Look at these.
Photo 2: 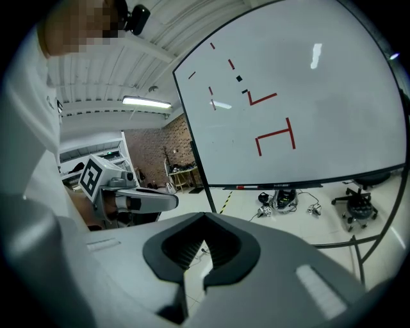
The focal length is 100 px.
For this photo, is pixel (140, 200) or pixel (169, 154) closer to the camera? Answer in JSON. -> {"answer": "pixel (140, 200)"}
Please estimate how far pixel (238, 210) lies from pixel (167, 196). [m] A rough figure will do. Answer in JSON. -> {"answer_m": 1.7}
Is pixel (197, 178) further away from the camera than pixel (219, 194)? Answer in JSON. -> {"answer": true}
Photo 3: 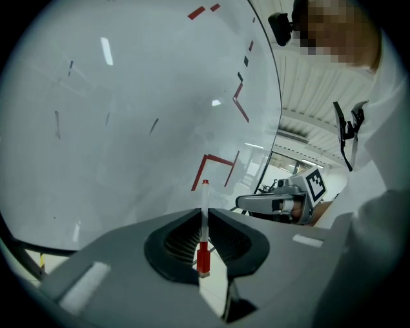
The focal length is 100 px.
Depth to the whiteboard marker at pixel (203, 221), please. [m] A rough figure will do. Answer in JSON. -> {"answer_m": 0.1}
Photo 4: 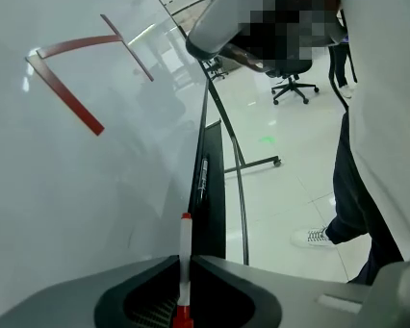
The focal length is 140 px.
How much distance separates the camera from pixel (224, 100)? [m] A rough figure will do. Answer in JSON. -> {"answer_m": 2.9}
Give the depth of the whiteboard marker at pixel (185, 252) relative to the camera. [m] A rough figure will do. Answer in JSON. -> {"answer_m": 0.1}
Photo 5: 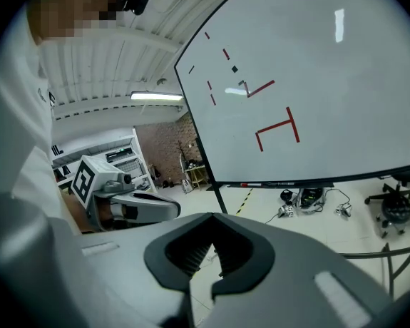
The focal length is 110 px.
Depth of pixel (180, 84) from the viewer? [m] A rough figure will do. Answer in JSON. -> {"answer_m": 0.6}
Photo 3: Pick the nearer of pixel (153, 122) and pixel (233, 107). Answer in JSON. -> {"answer": "pixel (153, 122)"}
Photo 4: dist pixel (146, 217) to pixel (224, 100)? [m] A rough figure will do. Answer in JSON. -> {"answer_m": 3.1}
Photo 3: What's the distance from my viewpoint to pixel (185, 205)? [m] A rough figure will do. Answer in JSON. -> {"answer_m": 0.2}
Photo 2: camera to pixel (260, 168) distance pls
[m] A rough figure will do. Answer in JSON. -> {"answer_m": 0.4}
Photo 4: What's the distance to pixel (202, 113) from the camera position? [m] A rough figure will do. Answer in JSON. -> {"answer_m": 0.4}
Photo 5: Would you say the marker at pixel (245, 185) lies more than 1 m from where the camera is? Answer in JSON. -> {"answer": false}
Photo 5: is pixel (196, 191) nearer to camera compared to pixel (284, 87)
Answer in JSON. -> {"answer": false}
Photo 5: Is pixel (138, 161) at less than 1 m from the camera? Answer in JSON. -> {"answer": false}
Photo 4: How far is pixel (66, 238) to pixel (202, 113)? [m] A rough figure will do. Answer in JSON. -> {"answer_m": 0.4}
